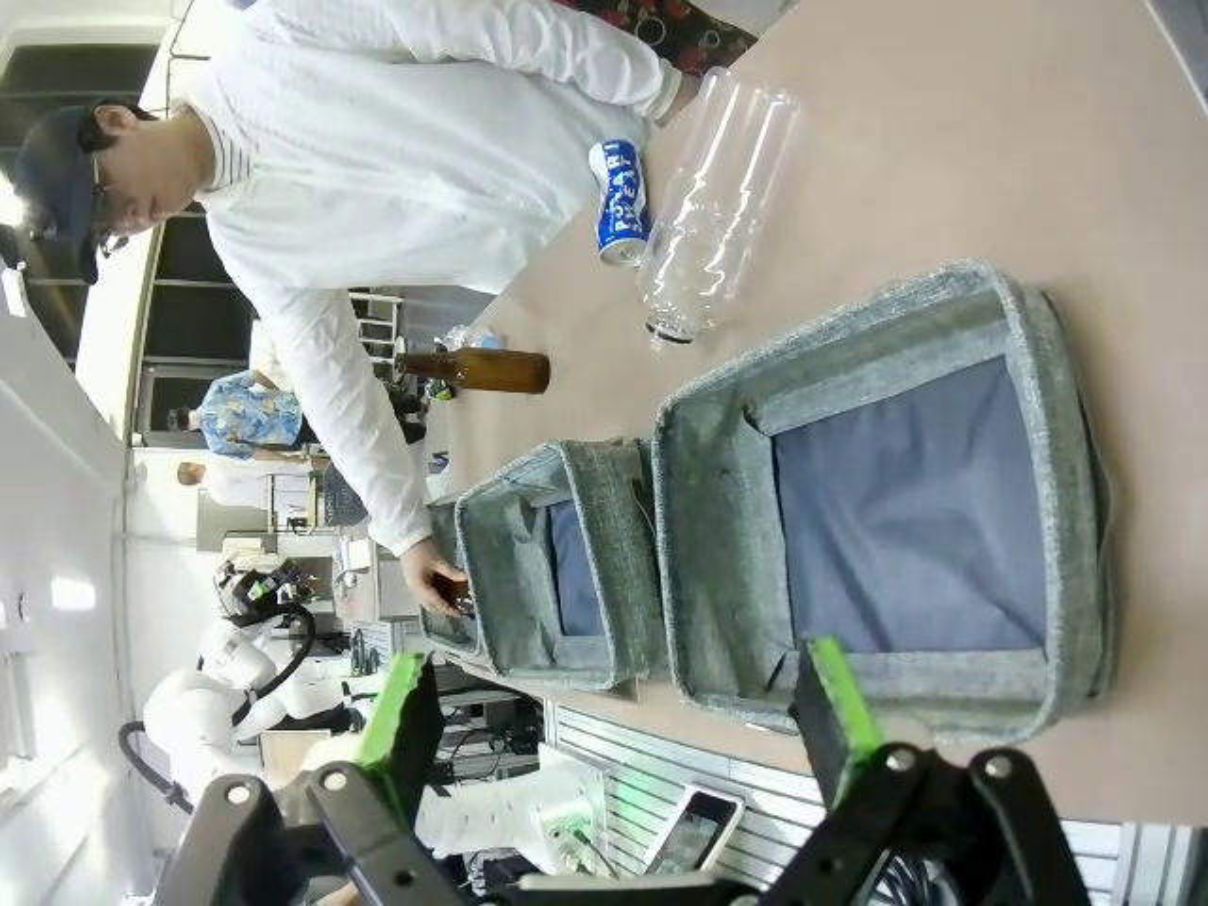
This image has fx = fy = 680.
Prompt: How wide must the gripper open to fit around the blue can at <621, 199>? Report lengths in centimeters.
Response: 4.5 cm.

